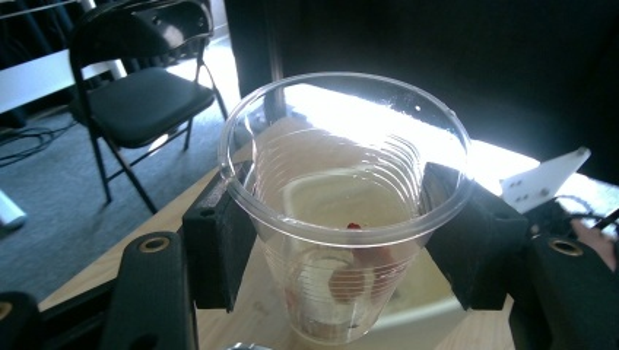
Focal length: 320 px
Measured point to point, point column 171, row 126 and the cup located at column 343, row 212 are 97.1 cm apart.
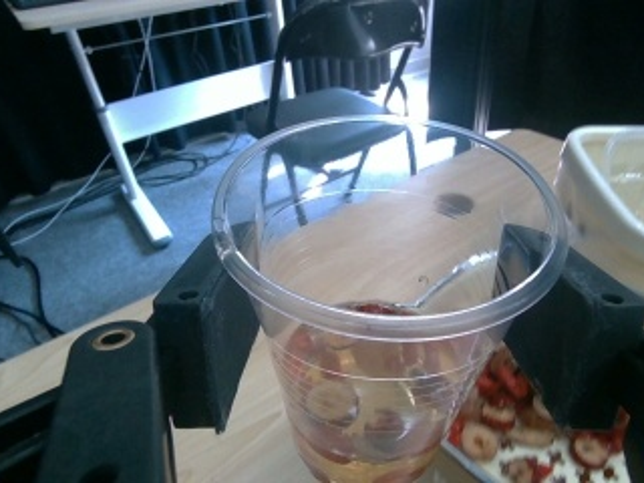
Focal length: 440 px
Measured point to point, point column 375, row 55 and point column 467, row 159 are 100.2 cm apart.
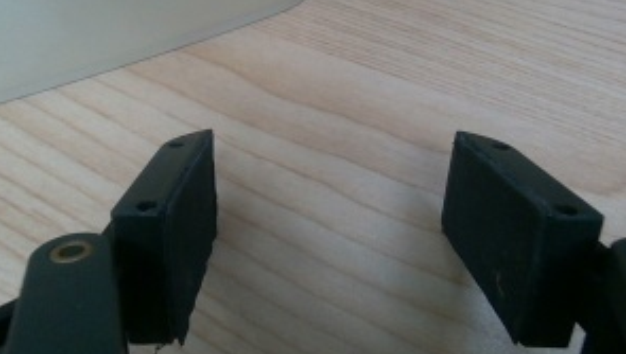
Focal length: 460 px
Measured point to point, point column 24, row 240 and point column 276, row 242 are 6.0 cm apart.
